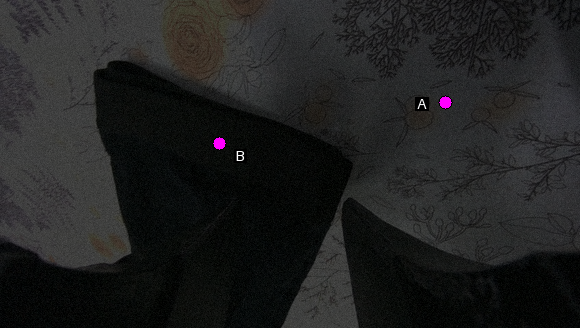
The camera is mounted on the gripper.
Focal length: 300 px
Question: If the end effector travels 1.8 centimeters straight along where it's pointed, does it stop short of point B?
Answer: yes

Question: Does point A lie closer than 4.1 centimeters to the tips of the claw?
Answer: no

